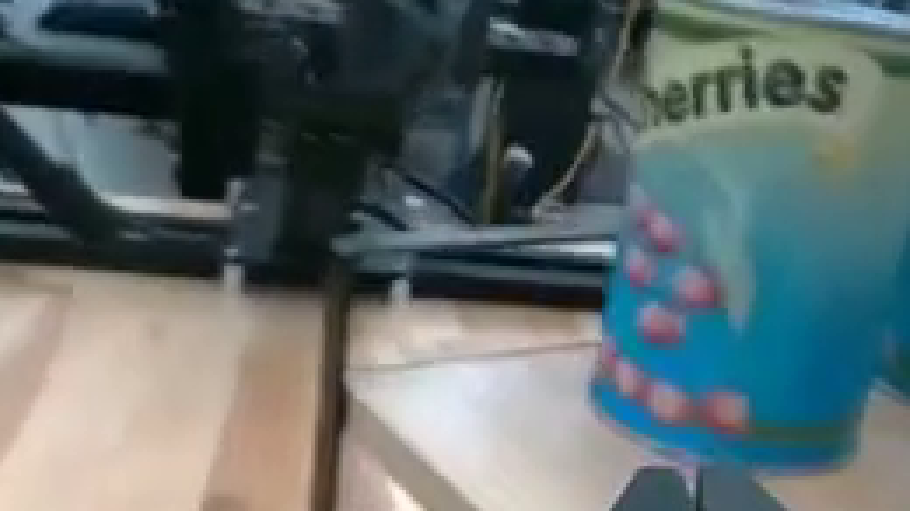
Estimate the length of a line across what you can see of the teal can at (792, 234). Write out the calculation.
Actual span ≈ 5.7 cm
Opposite edges: (628, 208), (897, 251)
Span in pixels = sqrt((897 - 628)^2 + (251 - 208)^2) = 272 px
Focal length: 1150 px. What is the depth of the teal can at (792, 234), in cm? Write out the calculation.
Depth = focal length * actual span / span in pixels = 1150 * 5.7 / 272 = 24.1 cm
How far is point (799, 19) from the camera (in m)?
0.22
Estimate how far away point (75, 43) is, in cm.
114.2
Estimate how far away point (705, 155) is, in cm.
23.2
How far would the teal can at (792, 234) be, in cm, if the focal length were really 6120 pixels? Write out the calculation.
Depth = focal length * actual span / span in pixels = 6120 * 5.7 / 272 = 128.2 cm
